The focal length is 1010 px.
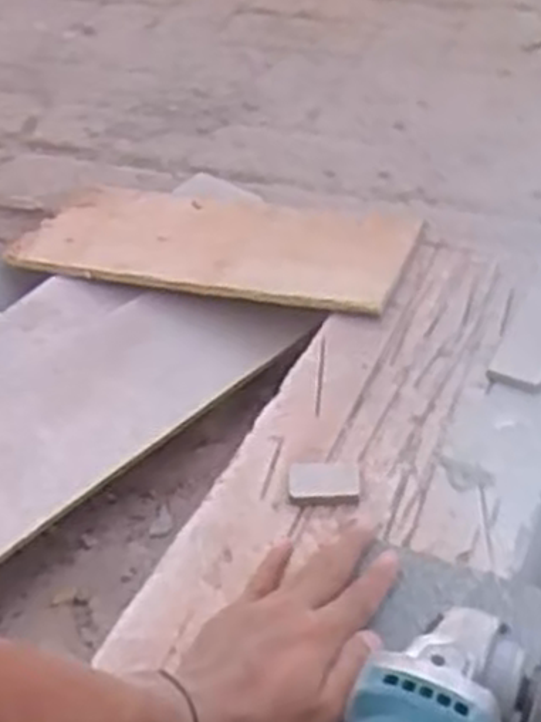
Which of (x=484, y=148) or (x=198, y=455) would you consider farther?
(x=484, y=148)

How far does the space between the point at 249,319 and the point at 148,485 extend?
0.511ft

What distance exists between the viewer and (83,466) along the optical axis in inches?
28.63

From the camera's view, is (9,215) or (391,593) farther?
(9,215)

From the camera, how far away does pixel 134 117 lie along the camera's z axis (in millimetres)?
1223

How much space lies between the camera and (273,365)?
2.722 feet

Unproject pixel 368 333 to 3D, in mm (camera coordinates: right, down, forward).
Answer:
(76, -22, 791)

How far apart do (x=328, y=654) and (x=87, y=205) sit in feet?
1.965

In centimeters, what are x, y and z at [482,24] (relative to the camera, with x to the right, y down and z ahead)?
(29.6, -46.9, 138.5)

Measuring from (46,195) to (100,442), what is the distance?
43.5 cm

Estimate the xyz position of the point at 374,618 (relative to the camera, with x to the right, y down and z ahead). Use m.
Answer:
(0.056, 0.139, 0.567)

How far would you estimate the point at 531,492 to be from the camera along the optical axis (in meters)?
0.658

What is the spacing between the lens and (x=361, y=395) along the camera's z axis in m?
0.736

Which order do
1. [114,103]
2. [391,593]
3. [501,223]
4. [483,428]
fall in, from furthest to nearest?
1. [114,103]
2. [501,223]
3. [483,428]
4. [391,593]

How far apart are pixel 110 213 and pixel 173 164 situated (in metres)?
0.174

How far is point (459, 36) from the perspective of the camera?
1353 mm

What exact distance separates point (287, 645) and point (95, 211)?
22.45 inches

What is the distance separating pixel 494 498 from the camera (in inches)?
25.81

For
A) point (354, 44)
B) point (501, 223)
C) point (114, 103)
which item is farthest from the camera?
point (354, 44)

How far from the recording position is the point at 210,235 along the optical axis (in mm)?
923

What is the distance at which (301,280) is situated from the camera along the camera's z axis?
84.0 cm

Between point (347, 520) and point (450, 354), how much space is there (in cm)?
18.5

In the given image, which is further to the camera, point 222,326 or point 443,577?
point 222,326
